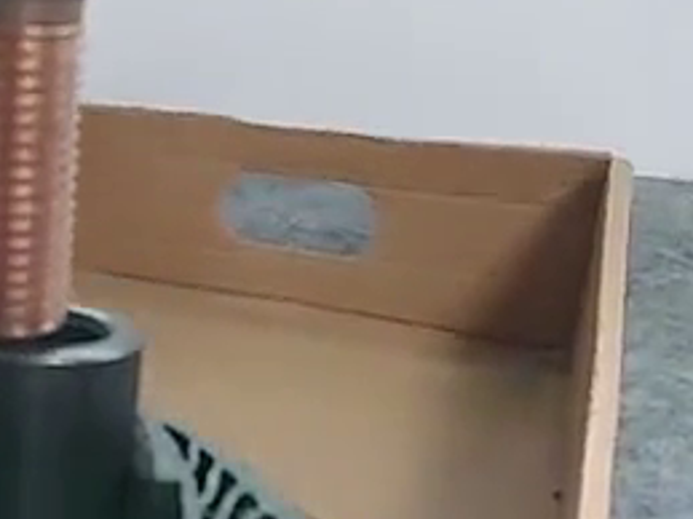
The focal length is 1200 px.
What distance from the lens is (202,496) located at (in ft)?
0.362

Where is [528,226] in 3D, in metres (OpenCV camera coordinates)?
(0.051, -0.010, 0.354)

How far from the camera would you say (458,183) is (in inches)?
13.89

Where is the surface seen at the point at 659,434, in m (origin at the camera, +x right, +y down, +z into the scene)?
(0.089, 0.050, 0.366)

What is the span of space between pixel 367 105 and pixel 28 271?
38.0cm

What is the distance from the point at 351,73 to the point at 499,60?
0.056 m

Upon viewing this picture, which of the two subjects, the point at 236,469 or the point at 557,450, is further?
the point at 557,450

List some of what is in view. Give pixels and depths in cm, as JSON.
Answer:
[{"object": "black sleeve", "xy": [36, 517], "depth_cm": 11.1}]

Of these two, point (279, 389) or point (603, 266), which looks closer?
point (603, 266)

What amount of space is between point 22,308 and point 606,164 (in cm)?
25.4

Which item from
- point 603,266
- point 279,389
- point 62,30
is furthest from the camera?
point 279,389

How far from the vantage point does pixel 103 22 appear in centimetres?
48.7

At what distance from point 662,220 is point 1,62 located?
0.404 meters

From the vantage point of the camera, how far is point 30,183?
4.15 inches

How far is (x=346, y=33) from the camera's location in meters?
0.468

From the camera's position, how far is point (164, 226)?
1.273 ft

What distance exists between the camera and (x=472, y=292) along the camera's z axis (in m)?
0.370

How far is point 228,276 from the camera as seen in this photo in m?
0.392
